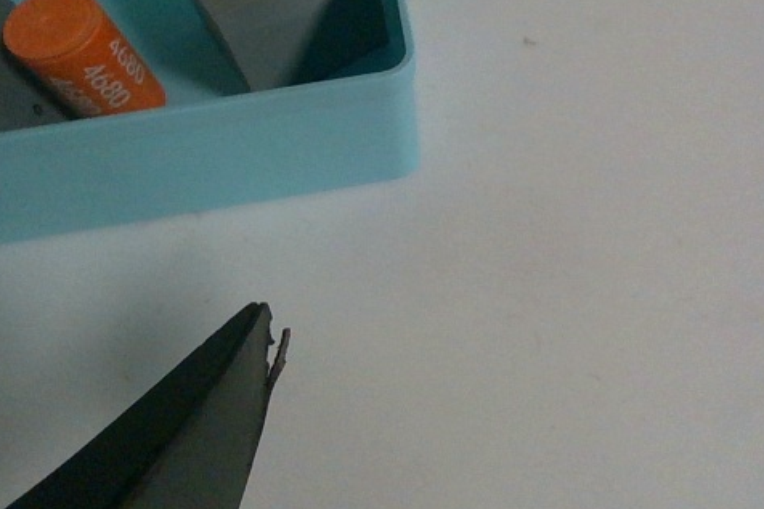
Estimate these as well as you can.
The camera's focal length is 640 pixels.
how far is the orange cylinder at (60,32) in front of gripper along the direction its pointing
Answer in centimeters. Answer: Approx. 22.7 centimeters.
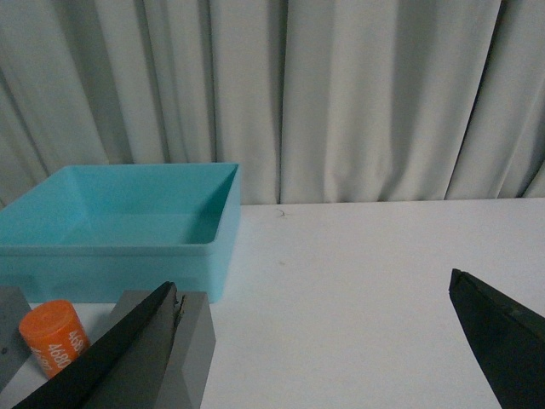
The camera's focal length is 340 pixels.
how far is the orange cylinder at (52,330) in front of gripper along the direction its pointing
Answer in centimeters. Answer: Approx. 14.2 centimeters.
